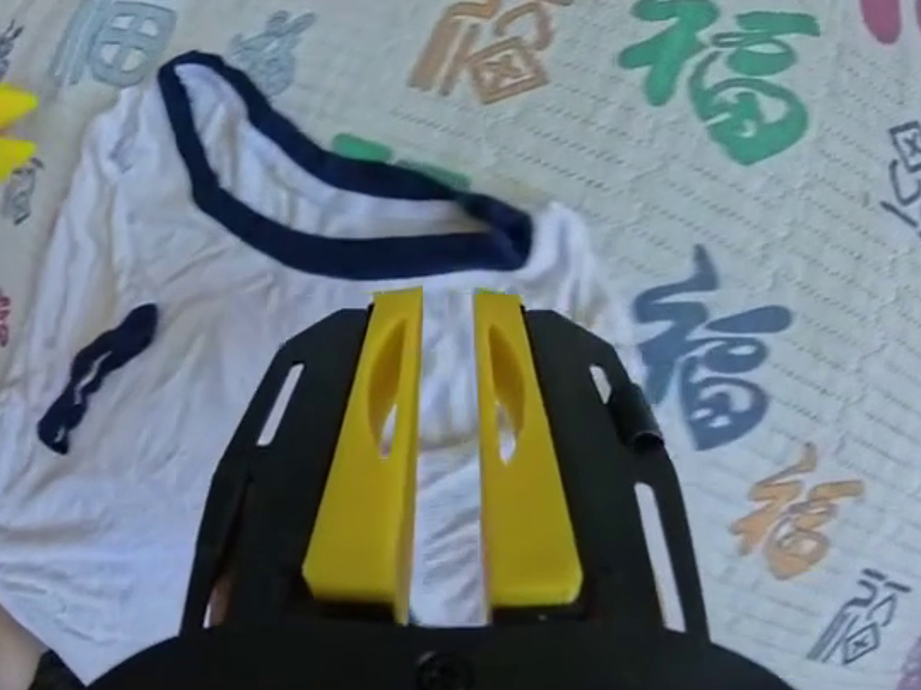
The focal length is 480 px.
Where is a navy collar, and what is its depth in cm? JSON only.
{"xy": [499, 240], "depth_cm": 18.5}
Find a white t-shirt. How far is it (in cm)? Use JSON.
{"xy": [190, 201], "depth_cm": 23.5}
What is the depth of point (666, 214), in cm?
18.6
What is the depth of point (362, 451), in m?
0.076
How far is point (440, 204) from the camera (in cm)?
20.5
